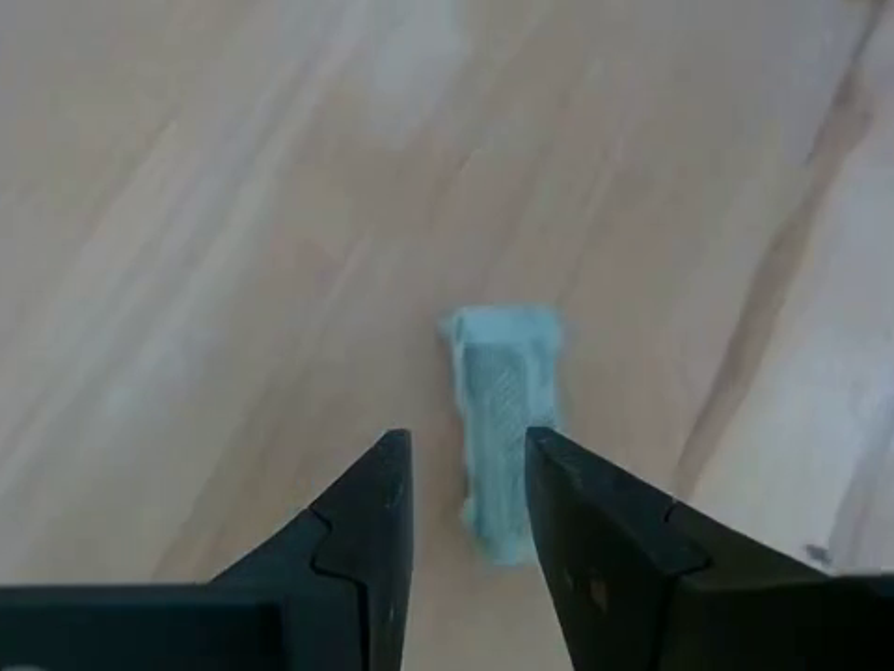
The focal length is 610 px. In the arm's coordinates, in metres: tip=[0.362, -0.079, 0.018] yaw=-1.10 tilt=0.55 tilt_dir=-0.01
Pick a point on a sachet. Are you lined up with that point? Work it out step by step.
Sachet: at (507, 399)
Going straight down, the gripper lands at: (428, 443)
Gap right in the image: about 0.016 m
Gap up in the image: about 0.010 m
Image right, in the arm's axes = (cos(yaw), sin(yaw)) = (cos(-1.10), sin(-1.10)) = (0.454, -0.891)
Image up, in the arm's axes = (-sin(yaw), cos(yaw)) = (0.891, 0.454)
Move = gap right * image right + gap up * image up = 0.016 * (0.454, -0.891) + 0.010 * (0.891, 0.454) = (0.016, -0.010) m
Goal = tip + move = (0.362, -0.079) + (0.016, -0.010) = (0.378, -0.089) m
Length of the move = sqrt(0.016^2 + (-0.010)^2) = 0.019 m
Lined up (within 0.02 m)? 0.019 < 0.02, so yes
